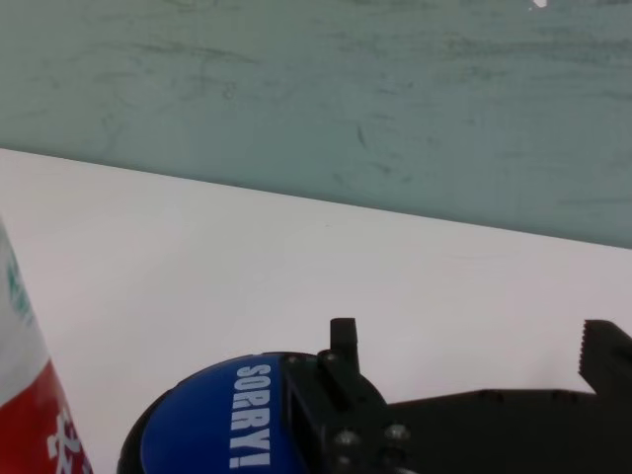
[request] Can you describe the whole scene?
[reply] The wrist camera looks across a white surface towards a scuffed grey-green one. A blue dome with SORRY! printed on it sits at the bottom, partly covered by black gripper hardware. Part of a red and white object shows at the left edge.
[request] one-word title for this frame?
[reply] Sorry
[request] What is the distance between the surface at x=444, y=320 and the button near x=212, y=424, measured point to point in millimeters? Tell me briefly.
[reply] Best guess: 137 millimeters.
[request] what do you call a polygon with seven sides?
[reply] A heptagon
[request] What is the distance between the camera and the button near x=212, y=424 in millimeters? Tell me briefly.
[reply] It's about 165 millimeters away.
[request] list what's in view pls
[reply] A blue dome with white lettering, a red and white object at the left edge, black gripper parts, a white surface and a grey-green scuffed surface behind it.
